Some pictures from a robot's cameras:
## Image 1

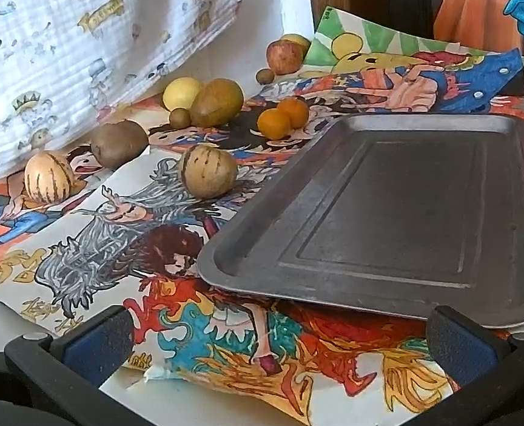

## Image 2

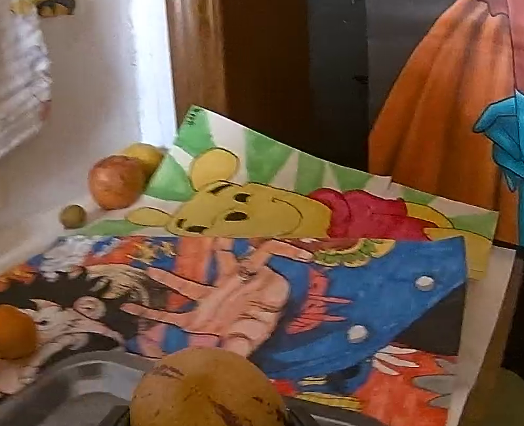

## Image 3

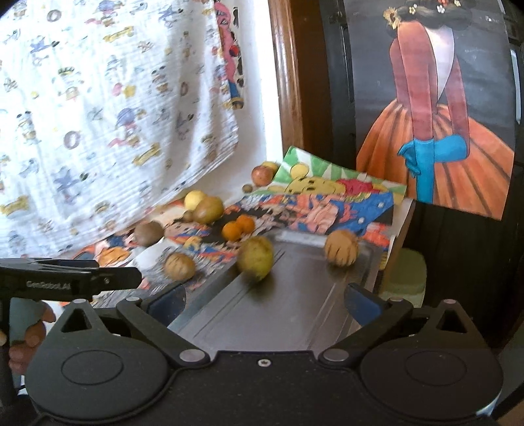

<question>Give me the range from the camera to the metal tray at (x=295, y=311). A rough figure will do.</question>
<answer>0.27 m.</answer>
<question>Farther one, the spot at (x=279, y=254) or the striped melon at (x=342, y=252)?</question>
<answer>The spot at (x=279, y=254).</answer>
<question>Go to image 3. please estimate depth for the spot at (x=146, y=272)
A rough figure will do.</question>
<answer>0.36 m.</answer>
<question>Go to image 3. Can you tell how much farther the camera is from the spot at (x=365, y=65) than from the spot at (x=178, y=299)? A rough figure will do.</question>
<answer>0.58 m.</answer>
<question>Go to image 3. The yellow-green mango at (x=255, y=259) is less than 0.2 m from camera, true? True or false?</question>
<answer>False.</answer>
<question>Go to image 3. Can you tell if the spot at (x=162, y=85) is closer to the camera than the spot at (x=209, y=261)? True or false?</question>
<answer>False.</answer>
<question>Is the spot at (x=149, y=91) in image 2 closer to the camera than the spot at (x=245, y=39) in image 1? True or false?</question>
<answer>True.</answer>
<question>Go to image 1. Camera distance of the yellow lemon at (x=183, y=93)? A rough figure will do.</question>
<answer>0.58 m.</answer>
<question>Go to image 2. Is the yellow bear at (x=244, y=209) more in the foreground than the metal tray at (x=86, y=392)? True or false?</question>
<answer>False.</answer>
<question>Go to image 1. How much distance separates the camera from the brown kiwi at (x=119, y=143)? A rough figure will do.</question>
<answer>0.44 m.</answer>
